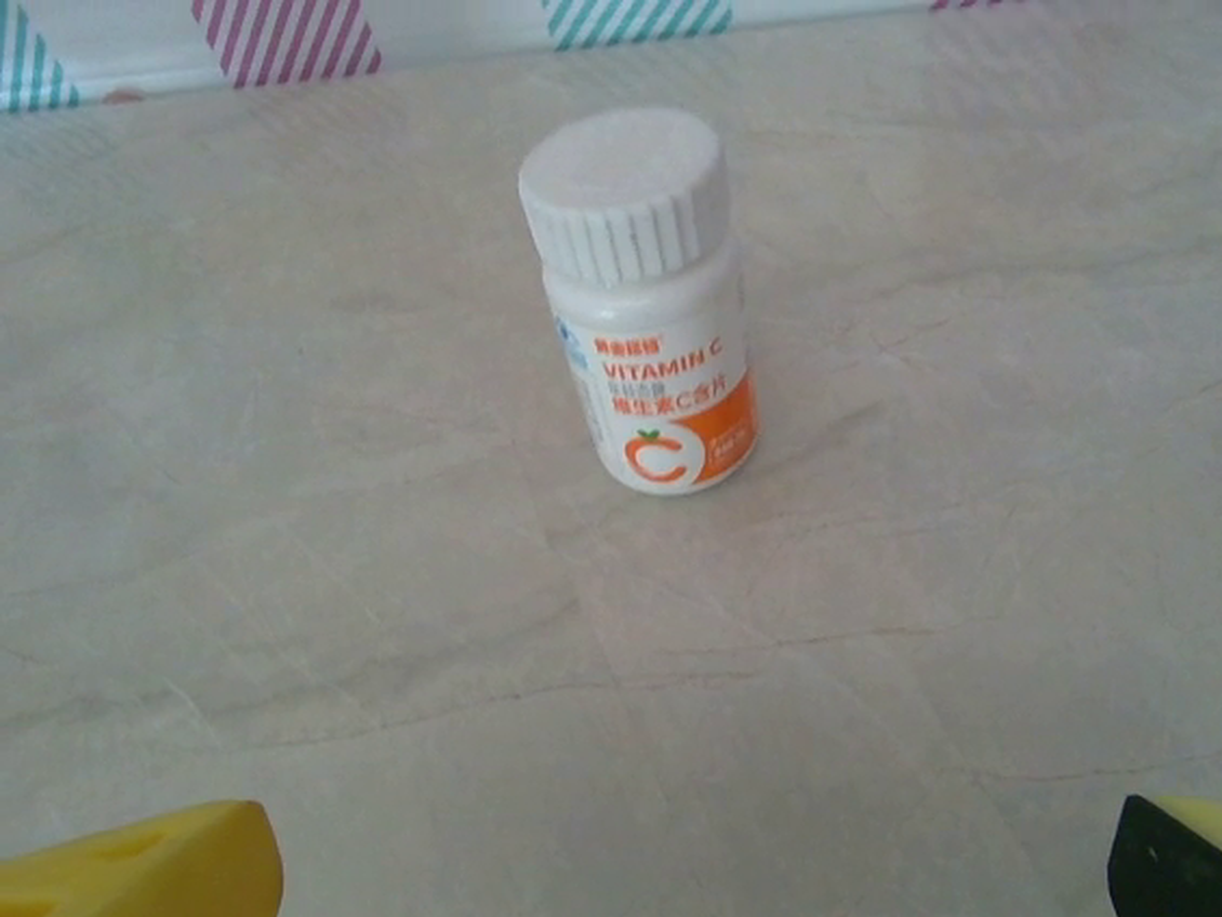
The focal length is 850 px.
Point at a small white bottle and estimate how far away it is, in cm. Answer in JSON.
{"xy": [628, 189], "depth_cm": 16.1}
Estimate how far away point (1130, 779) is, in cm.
16.1
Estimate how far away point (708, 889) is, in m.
0.159
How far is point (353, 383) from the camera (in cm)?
26.8
